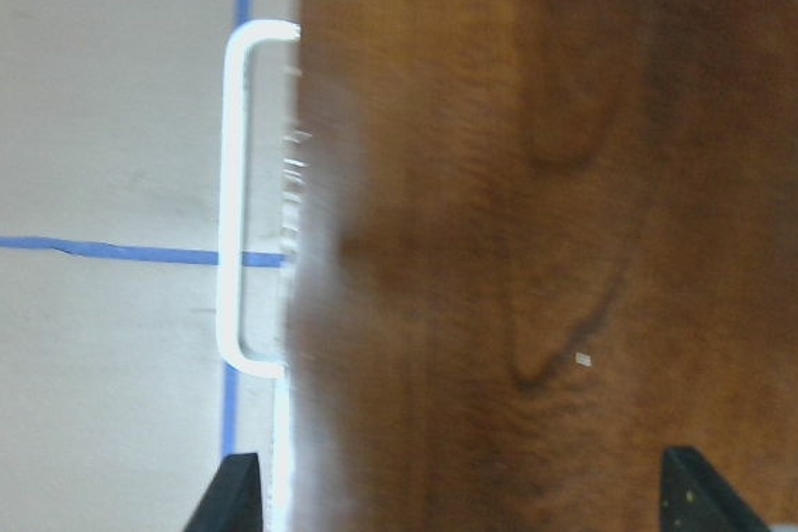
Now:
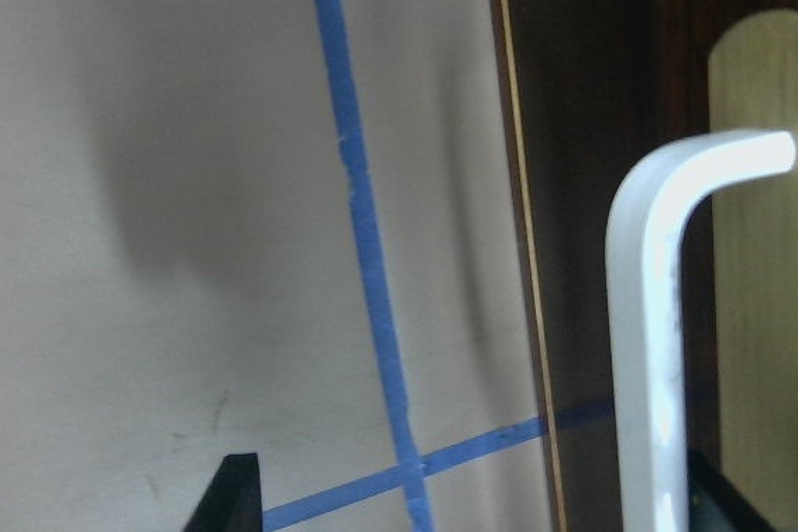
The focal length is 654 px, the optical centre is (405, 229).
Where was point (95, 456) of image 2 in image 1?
[70, 181]
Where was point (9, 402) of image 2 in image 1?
[38, 137]
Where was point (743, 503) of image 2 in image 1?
on the gripper
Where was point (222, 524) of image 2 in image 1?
on the gripper
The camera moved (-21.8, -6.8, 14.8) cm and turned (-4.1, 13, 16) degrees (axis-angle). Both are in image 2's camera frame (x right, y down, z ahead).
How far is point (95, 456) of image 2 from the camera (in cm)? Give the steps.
Match in image 1: (70, 181)
Lens distortion: small
Corrected for the turn = (70, 181) rotated by (4.1, -13, -16) degrees = (-153, 256)
Parallax in x = -153 - 95 = -248 px
Pixels from centre = -153 - 405 = -558 px
Depth = (focal length * move right - pixels from centre * move ahead) / parallax = (654 * (-21.8) - (-558) * 14.8) / (-248) = (-14257.2 - (-8258.4)) / (-248) = -5998.8 / (-248) = 24.2 cm
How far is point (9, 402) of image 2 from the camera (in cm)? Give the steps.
Match in image 1: (38, 137)
Lens distortion: small
Corrected for the turn = (38, 137) rotated by (4.1, -13, -16) degrees = (-214, 217)
Parallax in x = -214 - 9 = -223 px
Pixels from centre = -214 - 405 = -619 px
Depth = (focal length * move right - pixels from centre * move ahead) / parallax = (654 * (-21.8) - (-619) * 14.8) / (-223) = (-14257.2 - (-9161.2)) / (-223) = -5096 / (-223) = 22.9 cm
